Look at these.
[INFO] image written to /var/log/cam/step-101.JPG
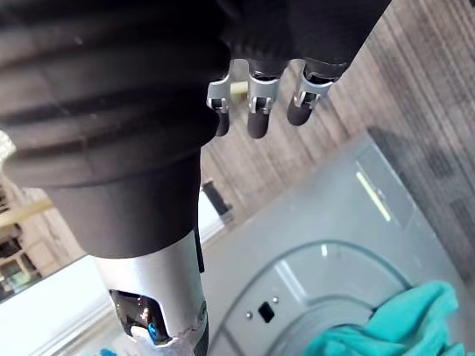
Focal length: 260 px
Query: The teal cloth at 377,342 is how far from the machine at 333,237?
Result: About 0.137 meters
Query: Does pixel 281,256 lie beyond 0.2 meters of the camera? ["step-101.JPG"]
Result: Yes
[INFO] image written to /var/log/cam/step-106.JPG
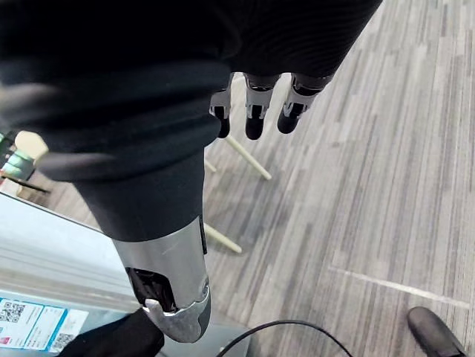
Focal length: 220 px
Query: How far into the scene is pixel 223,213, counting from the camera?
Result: About 1.106 meters
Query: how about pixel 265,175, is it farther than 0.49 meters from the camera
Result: Yes
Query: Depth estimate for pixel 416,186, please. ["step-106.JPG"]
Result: About 0.678 meters
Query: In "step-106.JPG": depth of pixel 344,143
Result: About 0.903 meters
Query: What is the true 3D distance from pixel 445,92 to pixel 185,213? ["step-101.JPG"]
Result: About 0.524 meters
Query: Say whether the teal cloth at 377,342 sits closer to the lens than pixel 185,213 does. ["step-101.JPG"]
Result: No
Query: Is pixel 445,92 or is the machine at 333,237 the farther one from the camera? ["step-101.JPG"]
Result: Pixel 445,92
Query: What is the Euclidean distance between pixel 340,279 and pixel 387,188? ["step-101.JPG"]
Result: About 0.249 meters
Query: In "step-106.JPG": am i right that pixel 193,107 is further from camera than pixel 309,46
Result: No
